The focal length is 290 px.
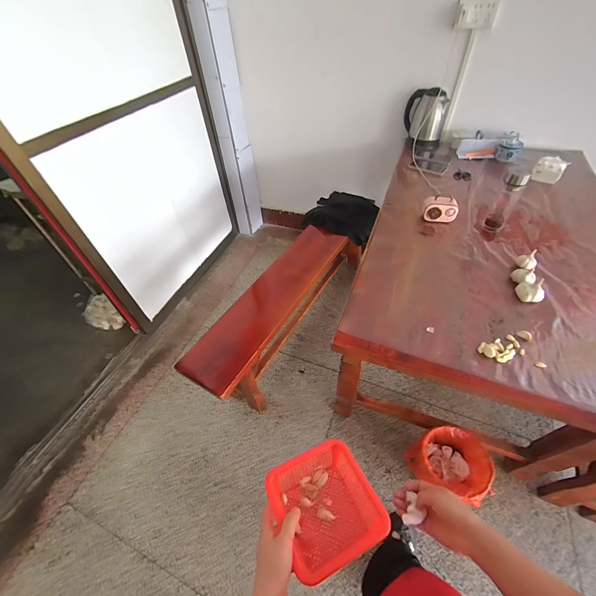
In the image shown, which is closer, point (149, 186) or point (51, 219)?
point (51, 219)

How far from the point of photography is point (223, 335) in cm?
122.7

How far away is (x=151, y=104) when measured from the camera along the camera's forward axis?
1327 millimetres

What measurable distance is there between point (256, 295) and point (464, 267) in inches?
33.62

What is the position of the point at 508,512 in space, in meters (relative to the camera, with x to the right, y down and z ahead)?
(0.751, 0.766, 1.019)

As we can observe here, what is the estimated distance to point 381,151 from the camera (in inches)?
62.61

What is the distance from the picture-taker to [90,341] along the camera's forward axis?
174.1cm

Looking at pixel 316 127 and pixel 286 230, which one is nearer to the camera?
pixel 316 127

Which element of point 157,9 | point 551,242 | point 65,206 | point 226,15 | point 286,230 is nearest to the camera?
point 551,242

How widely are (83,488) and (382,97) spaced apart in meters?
2.219

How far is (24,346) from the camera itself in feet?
5.597

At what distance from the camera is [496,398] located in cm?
62.9

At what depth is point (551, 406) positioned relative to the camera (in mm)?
581

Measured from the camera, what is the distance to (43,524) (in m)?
1.047

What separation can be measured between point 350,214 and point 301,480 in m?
1.511

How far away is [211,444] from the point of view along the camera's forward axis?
48.58 inches

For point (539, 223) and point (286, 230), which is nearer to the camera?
point (539, 223)

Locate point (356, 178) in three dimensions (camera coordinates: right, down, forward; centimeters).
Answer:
(36.6, -75.3, 180.0)

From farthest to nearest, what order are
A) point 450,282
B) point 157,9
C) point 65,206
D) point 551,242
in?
point 157,9, point 65,206, point 551,242, point 450,282

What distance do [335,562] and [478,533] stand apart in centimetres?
19.5

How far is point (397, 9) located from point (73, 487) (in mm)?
2425

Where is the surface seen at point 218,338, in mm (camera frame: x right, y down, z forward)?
(-338, 172, 1214)

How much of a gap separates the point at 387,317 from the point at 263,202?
5.990 ft
